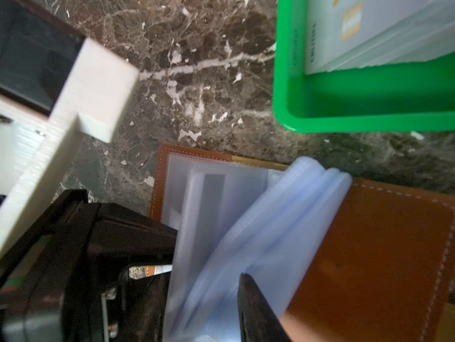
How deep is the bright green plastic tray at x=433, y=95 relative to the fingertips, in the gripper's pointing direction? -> Approx. 31 millimetres.
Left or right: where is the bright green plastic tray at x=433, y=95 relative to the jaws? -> Right for the bright green plastic tray at x=433, y=95.
